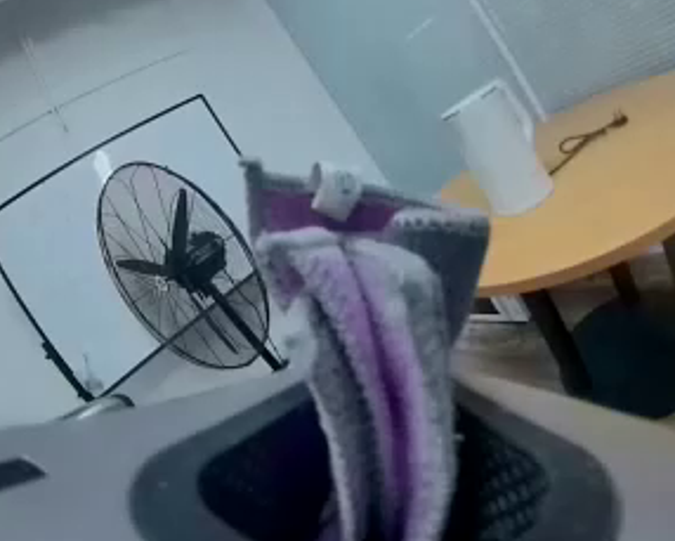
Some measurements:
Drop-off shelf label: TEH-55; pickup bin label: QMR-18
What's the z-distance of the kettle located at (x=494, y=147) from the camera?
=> Around 61 cm
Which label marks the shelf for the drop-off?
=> The drop-off shelf is labelled TEH-55.
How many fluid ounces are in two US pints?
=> 32 US fluid ounces
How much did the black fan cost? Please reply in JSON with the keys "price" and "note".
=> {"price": null, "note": "The photo doesn't show what the fan cost, so I can't tell."}
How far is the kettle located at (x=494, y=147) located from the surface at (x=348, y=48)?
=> Around 140 cm
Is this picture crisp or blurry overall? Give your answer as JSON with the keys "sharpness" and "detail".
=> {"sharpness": "blurry", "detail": "The image looks soft, with little fine detail."}
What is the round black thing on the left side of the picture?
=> It is a fan with dark blades inside a round wire cage.
